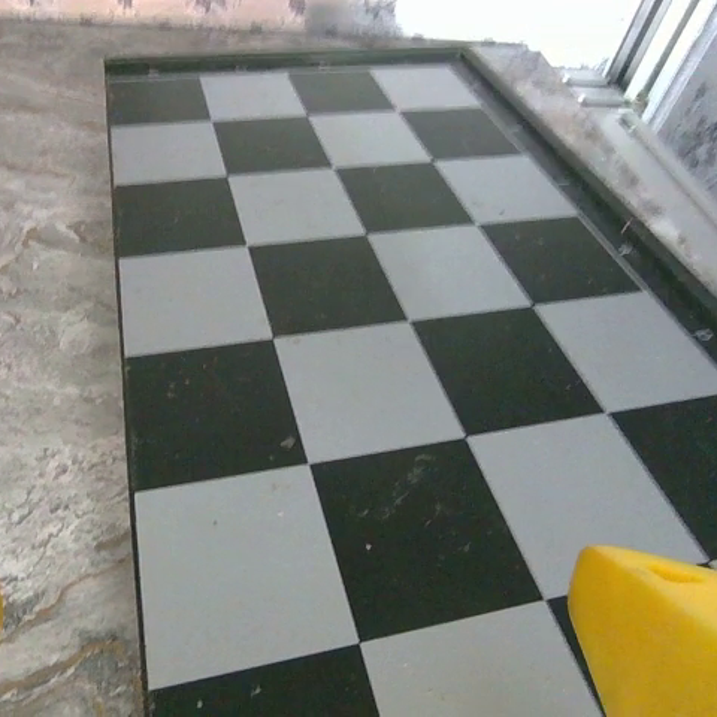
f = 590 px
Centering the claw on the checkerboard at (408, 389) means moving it three centimetres to the right and zero centimetres up.
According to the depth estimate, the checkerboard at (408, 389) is fifteen centimetres from the camera.
